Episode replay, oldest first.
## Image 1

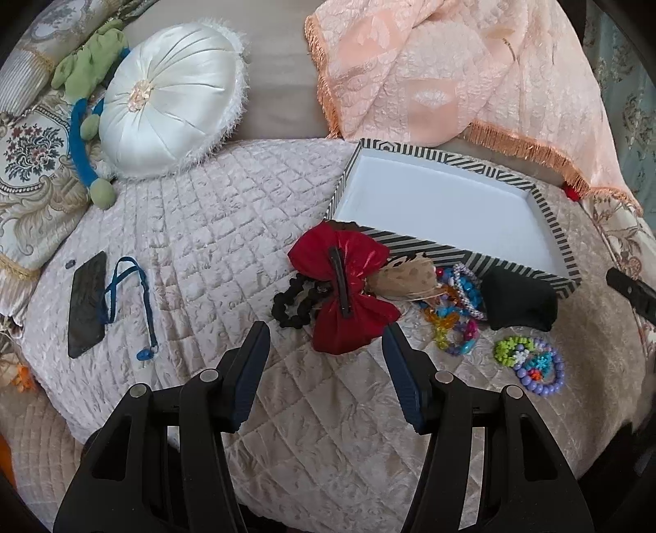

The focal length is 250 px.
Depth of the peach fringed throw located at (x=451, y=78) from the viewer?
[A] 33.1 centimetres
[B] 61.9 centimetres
A
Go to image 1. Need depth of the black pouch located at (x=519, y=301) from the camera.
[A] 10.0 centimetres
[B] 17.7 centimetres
B
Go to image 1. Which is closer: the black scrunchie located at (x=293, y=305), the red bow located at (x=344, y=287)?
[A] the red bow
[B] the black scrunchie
A
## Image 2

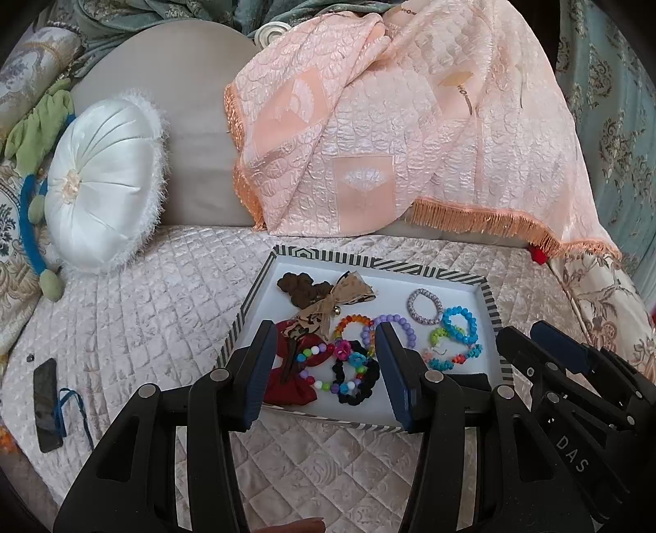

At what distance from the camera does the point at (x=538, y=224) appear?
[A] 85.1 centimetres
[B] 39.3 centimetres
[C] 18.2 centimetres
B
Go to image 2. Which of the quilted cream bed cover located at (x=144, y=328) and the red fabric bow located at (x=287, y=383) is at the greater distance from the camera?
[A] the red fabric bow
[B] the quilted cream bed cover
B
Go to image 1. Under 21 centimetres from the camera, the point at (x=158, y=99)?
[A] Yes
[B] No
B
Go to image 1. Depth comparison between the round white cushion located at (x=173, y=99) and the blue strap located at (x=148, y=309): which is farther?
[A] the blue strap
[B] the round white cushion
B
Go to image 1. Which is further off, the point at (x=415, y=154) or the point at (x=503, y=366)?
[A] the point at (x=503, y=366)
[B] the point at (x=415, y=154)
B
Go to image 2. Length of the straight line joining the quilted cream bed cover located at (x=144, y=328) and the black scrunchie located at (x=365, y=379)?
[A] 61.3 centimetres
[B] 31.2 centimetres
B
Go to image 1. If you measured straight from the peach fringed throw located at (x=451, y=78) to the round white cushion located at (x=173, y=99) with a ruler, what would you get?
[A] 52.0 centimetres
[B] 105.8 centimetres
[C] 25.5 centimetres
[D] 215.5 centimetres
A
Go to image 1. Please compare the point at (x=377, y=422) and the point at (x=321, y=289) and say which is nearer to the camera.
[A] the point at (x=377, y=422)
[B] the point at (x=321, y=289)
A
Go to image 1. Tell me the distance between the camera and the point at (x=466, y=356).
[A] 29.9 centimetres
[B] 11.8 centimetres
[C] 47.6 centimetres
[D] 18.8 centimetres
D
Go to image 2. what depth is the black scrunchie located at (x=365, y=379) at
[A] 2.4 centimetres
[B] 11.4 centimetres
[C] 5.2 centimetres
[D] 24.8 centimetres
D
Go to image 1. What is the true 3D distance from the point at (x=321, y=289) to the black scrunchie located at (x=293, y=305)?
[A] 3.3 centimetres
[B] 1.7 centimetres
A
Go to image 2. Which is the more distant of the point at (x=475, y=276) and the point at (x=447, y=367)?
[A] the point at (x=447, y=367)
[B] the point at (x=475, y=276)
B
